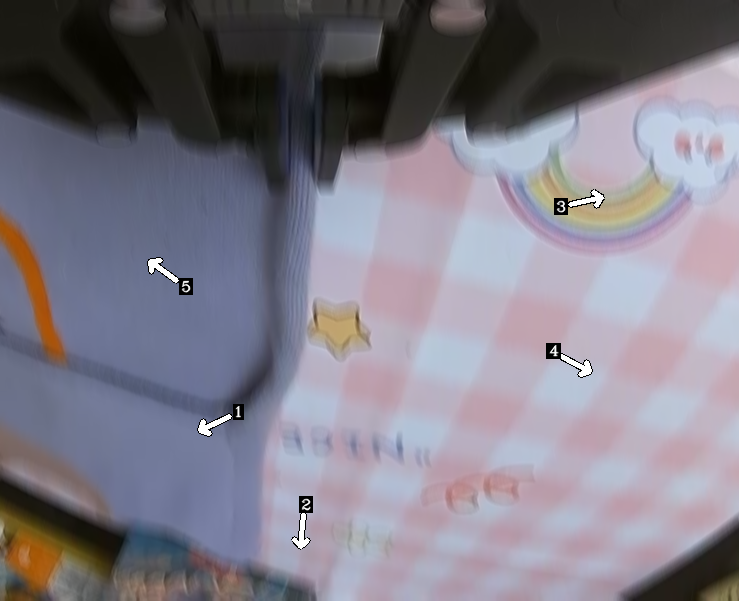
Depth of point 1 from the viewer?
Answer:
0.259 m
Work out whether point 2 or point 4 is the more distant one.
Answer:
Point 2
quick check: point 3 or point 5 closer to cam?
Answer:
Point 3
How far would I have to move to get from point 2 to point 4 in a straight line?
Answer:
0.255 m
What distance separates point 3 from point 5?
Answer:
0.166 m
